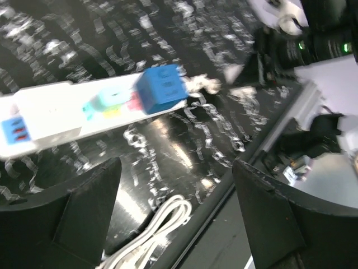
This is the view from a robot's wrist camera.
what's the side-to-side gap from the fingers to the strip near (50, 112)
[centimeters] 15.1 cm left
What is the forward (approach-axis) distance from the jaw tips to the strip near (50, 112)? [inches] around 4.1 in
